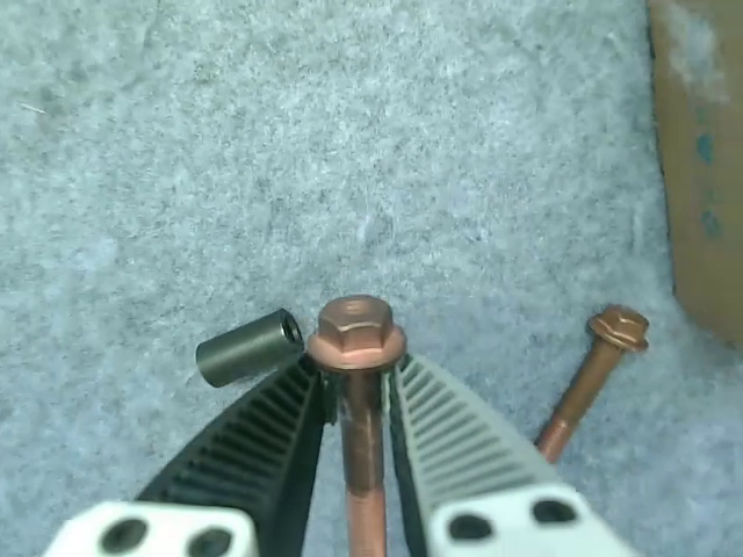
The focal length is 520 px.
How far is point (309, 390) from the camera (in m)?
0.110
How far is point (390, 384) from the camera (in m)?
0.115
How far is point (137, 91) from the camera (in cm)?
16.8
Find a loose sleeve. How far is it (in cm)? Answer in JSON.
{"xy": [249, 347], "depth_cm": 18.0}
